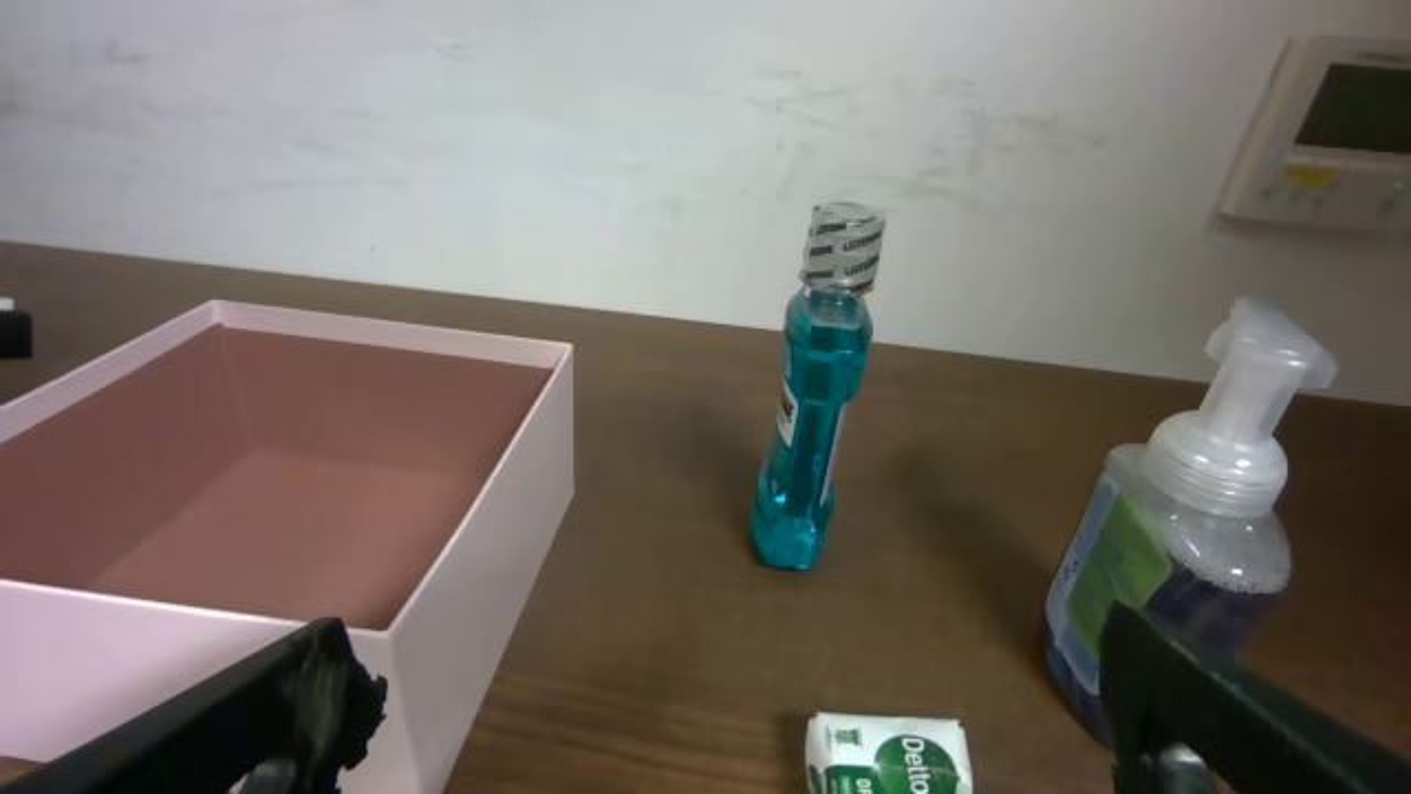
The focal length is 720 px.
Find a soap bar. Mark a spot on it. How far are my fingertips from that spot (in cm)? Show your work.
Where the fingertips would meet: pixel (697, 657), depth ~ 9.5 cm
Soap bar: pixel (869, 753), depth ~ 24.1 cm
Forward = object depth - fingertip depth = 24.1 - 9.5 = 14.6 cm
Right of the fingertips ~ 5.8 cm
Down from the fingertips ~ 8.7 cm
Total distance = sqrt(forward**2 + right**2 + down**2) = sqrt(14.6**2 + 5.8**2 + 8.7**2) = 18.0 cm
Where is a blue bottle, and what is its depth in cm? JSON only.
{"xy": [825, 318], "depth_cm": 29.9}
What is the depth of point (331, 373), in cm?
37.8
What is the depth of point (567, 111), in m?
0.561
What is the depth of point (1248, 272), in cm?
56.4
